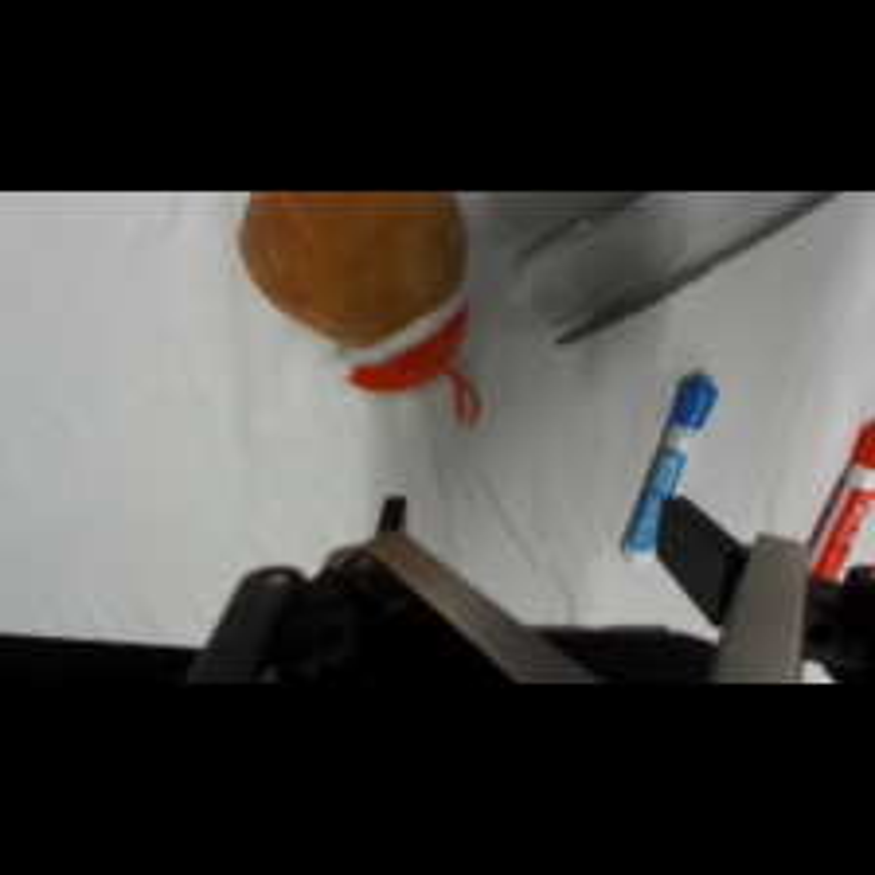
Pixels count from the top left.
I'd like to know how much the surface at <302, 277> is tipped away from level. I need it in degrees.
17
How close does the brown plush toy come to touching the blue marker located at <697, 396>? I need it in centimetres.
11.2
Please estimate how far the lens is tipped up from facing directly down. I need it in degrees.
19
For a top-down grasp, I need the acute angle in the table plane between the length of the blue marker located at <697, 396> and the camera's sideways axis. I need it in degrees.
79
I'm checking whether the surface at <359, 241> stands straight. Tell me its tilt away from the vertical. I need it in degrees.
75
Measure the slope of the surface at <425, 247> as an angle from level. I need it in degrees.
40
